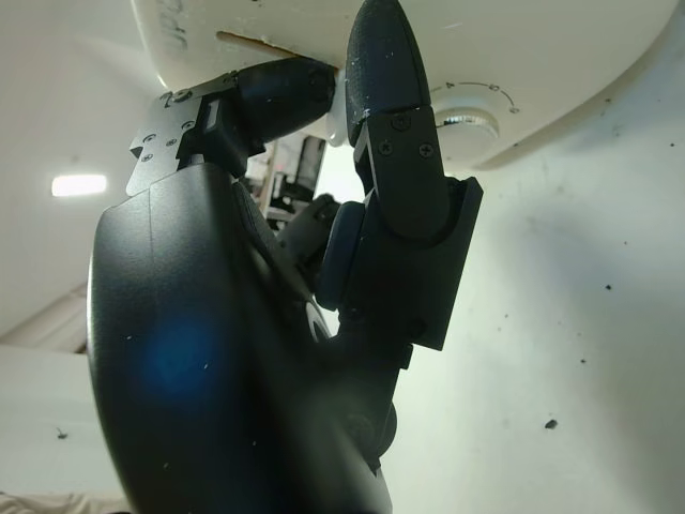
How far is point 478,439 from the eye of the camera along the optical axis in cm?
15.1

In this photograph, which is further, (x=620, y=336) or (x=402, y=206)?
(x=620, y=336)

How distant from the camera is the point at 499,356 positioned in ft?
0.480

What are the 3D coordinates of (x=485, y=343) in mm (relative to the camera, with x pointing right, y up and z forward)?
(74, -46, 155)

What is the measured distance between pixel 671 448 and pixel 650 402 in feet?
0.043

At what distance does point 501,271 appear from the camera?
15.2 cm

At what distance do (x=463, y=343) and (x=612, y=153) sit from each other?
0.346 ft

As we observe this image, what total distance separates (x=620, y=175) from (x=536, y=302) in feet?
0.182

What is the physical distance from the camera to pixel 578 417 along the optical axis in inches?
4.40

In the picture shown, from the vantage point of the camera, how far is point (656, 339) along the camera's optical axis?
0.308ft

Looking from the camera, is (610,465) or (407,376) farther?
(407,376)

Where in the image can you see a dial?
(465, 119)

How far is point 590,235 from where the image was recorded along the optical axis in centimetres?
11.6

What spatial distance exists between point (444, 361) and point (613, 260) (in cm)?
9.9

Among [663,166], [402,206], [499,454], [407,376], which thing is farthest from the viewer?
[407,376]

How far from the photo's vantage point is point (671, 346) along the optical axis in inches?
3.54

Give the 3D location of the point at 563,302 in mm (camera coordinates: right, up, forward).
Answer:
(89, -21, 122)

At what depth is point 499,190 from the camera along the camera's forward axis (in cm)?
15.9
